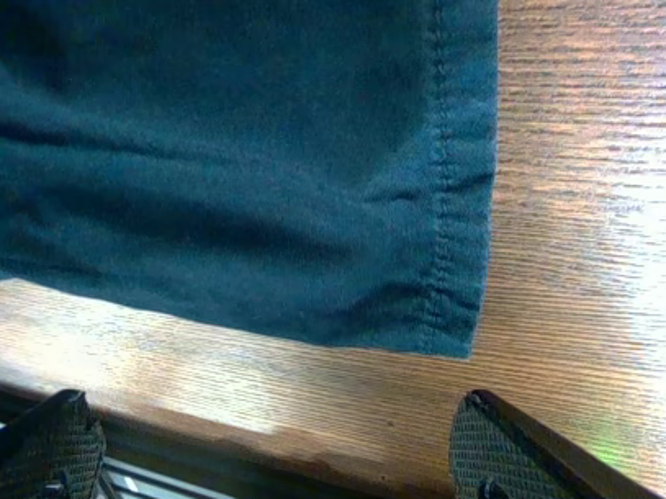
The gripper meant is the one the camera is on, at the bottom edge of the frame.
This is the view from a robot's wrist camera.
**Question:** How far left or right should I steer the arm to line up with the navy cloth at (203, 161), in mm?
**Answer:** 20 millimetres to the left, approximately.

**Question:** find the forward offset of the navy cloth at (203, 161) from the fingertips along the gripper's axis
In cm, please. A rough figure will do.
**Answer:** About 8 centimetres along the axis.

